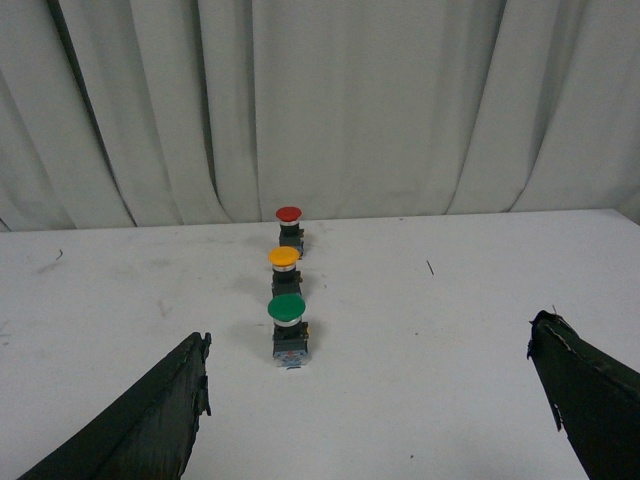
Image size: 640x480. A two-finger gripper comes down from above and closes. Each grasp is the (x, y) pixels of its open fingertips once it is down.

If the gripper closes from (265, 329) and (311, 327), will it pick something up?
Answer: Yes

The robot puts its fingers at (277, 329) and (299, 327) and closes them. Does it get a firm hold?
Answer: No

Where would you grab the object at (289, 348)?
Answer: [[261, 329], [316, 325]]

